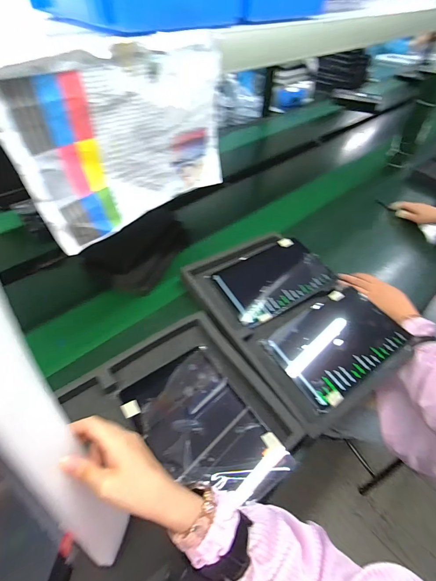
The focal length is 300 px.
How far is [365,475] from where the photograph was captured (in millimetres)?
964

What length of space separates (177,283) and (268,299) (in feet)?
0.705

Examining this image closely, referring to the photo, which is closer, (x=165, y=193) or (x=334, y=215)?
(x=165, y=193)

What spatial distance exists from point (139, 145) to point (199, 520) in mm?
447

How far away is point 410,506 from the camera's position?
0.898 metres

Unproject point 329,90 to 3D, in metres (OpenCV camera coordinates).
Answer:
(0.862, -1.549, 2.300)

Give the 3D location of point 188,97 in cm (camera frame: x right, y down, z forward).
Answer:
(-4.1, -26.8, 41.2)

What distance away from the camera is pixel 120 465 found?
287 millimetres

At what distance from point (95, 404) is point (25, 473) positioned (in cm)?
21.3

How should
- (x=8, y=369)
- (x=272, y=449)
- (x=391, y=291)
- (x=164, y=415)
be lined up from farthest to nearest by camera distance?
(x=391, y=291) → (x=164, y=415) → (x=272, y=449) → (x=8, y=369)

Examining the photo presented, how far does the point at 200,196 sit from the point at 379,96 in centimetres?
179.4

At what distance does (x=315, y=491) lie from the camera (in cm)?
98.7

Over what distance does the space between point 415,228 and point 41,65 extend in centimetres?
106.8

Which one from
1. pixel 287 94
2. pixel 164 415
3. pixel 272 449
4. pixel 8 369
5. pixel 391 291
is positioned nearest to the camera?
pixel 8 369

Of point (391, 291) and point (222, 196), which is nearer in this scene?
point (391, 291)

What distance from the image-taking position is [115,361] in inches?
20.45

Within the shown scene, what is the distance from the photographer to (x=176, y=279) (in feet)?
2.350

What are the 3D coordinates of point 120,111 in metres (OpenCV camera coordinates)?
(-0.119, -0.219, 0.364)

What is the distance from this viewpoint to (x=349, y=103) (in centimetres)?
198.0

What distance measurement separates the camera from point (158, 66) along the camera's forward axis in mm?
360

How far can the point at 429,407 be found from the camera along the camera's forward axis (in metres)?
0.514

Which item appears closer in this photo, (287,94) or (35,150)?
(35,150)

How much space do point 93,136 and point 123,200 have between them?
3.75 inches
